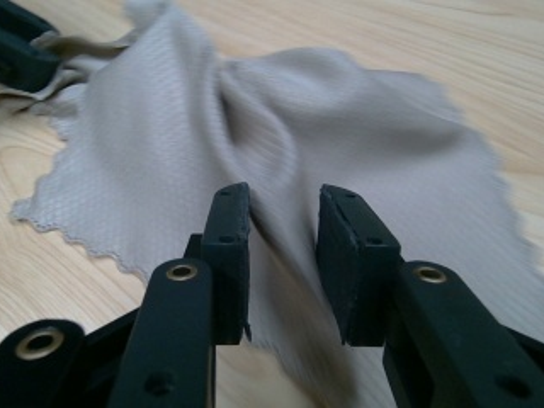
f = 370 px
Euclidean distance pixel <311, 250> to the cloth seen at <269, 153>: 4.0 cm
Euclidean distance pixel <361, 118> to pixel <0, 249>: 14.9 cm
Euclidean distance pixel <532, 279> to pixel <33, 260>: 17.6 cm
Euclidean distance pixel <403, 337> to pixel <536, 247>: 9.9 cm
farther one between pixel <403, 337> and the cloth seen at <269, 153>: The cloth seen at <269, 153>
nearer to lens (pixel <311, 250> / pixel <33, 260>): Pixel <311, 250>
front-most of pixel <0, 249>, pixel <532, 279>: Pixel <532, 279>
